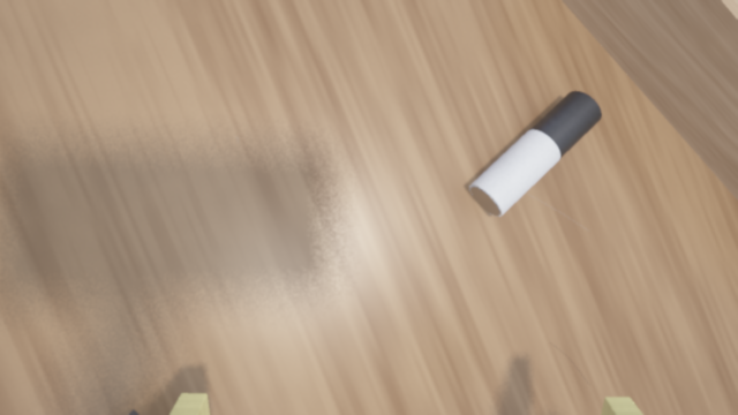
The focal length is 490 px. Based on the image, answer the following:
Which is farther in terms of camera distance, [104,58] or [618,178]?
[618,178]

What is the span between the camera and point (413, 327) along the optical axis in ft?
0.534

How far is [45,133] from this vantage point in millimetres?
146

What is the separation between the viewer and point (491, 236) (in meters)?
0.169

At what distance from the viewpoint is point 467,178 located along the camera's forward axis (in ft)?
0.554

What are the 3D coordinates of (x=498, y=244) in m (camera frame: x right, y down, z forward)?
(0.045, 0.013, 0.170)

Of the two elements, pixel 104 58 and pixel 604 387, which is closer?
pixel 104 58

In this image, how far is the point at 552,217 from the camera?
0.174 metres

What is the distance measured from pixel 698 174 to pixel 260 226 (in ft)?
0.537

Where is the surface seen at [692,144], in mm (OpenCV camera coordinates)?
(122, -24, 183)

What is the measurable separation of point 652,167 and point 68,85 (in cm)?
20.1

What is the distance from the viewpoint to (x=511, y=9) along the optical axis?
175 mm

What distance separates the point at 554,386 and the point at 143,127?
162 mm

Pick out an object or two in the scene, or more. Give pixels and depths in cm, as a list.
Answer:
- battery (535, 152): 15.8 cm

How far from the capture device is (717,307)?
184 millimetres

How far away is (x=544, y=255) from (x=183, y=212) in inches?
4.83

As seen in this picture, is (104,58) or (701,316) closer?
(104,58)

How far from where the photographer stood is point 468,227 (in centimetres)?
16.8
